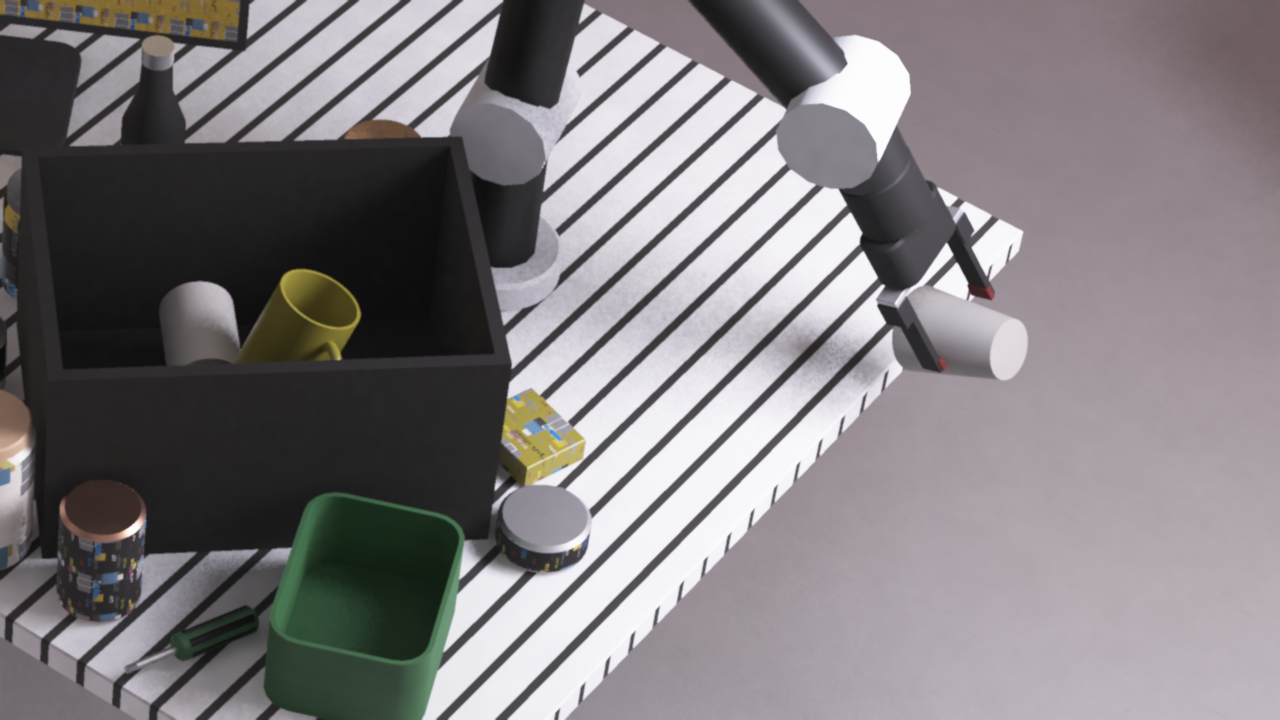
distance from the spot at pixel <11, 98> to the bin at <363, 610>?
2.4 feet
what depth is the bin at <363, 610> at
12.9 feet
Roughly how far is the mug at <302, 321> from the cup at <963, 337> in the actual scene?
2.0 feet
Q: distance between the can at <543, 528> and the spot at pixel <514, 52>?
1.4 feet
Estimate the distance from the camera to the spot at pixel <514, 52>.
13.2 feet
Estimate, in the real 3D scene, the distance from the spot at pixel <545, 495> to the spot at pixel <307, 665>.
1.1 feet
